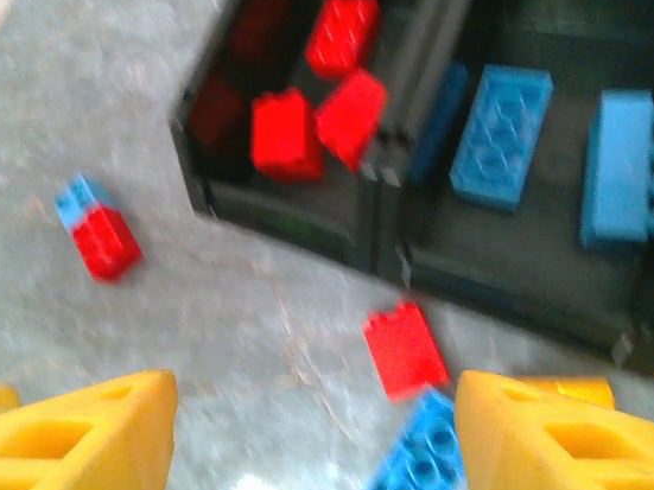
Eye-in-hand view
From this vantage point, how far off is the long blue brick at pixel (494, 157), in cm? 23.0 cm
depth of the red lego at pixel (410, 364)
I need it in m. 0.228 m
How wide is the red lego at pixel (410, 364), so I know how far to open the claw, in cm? 3.2 cm
